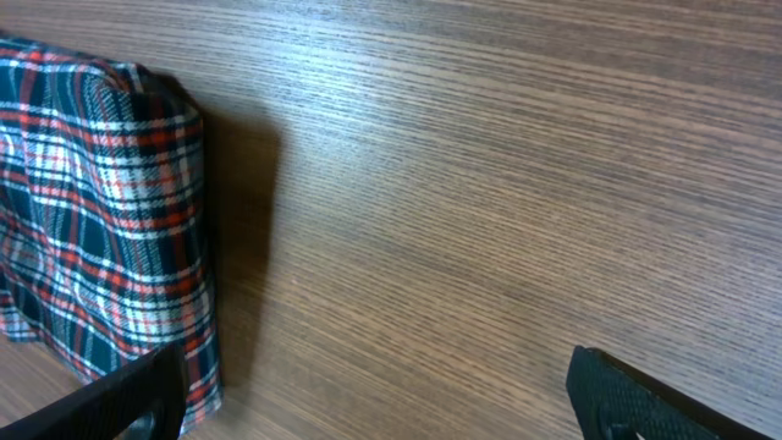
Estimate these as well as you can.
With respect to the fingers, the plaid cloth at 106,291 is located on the left.
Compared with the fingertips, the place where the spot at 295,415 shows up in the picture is lower.
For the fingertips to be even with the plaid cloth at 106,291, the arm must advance 10.0 cm.
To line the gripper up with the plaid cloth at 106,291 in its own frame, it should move 14.9 cm to the left and 5.0 cm down.
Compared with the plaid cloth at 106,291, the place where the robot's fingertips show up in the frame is lower.
